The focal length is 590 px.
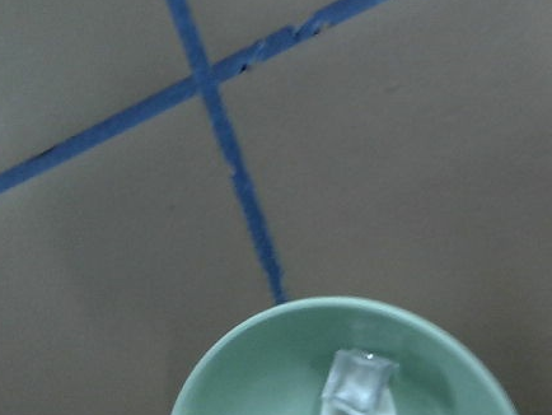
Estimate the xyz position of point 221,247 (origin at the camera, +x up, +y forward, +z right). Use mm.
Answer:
(-19, 280, -25)

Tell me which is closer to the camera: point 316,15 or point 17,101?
point 316,15

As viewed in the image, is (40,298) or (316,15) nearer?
(316,15)

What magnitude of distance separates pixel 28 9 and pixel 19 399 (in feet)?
0.66

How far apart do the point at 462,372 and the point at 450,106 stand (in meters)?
0.11

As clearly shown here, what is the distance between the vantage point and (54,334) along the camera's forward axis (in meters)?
0.31

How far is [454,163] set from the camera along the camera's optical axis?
0.805 feet

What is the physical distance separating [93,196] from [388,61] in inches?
6.27

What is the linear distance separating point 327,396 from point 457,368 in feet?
0.21

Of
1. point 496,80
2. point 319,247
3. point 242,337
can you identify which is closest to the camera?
point 242,337

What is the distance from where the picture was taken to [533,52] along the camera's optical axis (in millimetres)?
236

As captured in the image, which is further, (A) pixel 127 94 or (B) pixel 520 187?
(A) pixel 127 94

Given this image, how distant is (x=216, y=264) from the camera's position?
0.28m

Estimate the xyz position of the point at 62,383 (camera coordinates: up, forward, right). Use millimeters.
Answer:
(-90, 309, -108)

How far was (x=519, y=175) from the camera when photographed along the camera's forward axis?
0.776 feet

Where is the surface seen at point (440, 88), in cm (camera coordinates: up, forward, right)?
(5.1, 24.8, 7.0)

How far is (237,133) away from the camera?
0.28 meters

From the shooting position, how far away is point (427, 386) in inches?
9.16

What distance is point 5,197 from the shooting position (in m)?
0.32

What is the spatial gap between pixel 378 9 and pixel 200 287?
151mm

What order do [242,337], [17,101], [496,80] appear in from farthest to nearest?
[17,101], [496,80], [242,337]

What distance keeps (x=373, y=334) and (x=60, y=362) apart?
0.17 metres

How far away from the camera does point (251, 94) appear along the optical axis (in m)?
0.28
